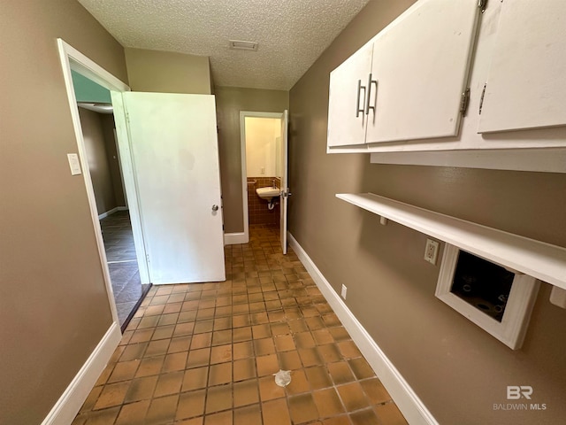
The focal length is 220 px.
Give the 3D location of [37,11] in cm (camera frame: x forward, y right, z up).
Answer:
(112, -125, 103)

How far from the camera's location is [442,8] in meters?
0.65

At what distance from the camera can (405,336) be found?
4.06ft

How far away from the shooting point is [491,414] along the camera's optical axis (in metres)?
0.82

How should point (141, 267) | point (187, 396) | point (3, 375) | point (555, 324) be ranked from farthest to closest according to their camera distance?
point (141, 267)
point (187, 396)
point (3, 375)
point (555, 324)

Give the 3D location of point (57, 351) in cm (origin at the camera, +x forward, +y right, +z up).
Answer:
(116, -119, -74)

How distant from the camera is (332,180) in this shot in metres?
2.07

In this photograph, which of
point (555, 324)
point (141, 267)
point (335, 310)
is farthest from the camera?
point (141, 267)

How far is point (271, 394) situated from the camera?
1.35 meters

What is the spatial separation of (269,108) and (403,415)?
3548mm

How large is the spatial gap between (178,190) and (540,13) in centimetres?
244

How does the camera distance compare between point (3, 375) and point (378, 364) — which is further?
point (378, 364)

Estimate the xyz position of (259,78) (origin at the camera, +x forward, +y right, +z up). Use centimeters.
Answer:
(284, -30, 174)

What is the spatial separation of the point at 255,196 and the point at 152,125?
247cm

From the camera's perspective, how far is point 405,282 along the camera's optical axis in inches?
48.3

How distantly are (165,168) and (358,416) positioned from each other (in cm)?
246

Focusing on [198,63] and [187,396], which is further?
[198,63]

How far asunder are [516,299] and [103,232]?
5292 millimetres

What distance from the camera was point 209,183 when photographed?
2.29 m

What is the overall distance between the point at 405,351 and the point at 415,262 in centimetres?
53

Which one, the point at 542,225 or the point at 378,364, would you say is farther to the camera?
the point at 378,364

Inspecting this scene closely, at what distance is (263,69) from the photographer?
2555mm

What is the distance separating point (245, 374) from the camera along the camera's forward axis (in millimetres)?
1476
